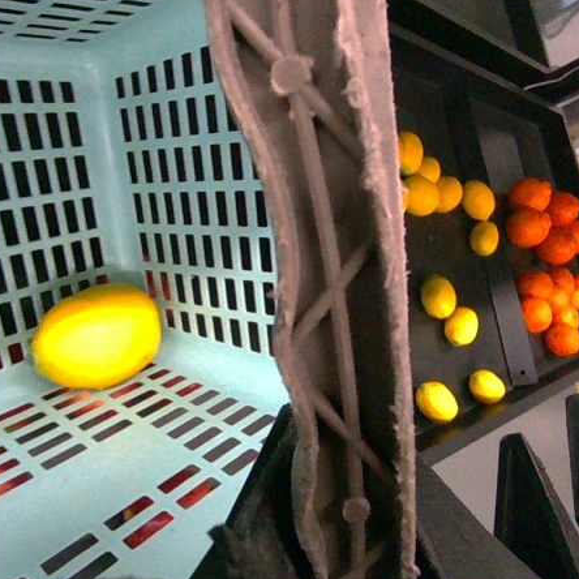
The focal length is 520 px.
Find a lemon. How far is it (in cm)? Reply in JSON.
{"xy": [97, 337], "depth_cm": 30.1}
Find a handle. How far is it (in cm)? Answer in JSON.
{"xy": [311, 249], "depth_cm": 6.8}
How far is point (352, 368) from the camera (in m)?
0.068
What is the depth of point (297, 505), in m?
0.069
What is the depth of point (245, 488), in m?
0.087
